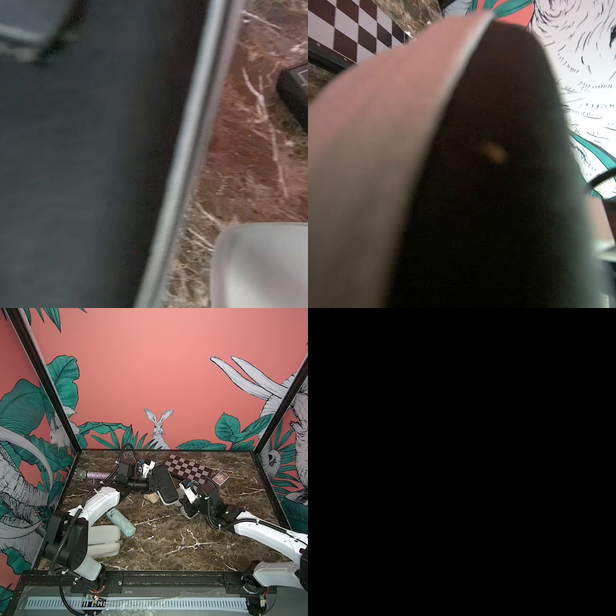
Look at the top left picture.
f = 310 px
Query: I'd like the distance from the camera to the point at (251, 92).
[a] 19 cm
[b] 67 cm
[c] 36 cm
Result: [c]
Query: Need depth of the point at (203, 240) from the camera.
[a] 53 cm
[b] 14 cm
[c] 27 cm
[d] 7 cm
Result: [c]
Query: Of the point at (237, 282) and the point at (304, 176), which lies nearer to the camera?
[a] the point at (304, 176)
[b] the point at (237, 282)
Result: [b]
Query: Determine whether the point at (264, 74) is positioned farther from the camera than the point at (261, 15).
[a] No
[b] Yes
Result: [a]
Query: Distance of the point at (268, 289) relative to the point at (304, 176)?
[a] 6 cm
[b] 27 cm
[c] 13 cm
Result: [c]
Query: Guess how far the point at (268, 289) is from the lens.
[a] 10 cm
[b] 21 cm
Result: [b]
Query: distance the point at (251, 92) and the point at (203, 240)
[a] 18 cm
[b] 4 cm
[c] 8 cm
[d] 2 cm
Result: [a]
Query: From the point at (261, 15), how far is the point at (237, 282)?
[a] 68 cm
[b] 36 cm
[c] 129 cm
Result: [b]
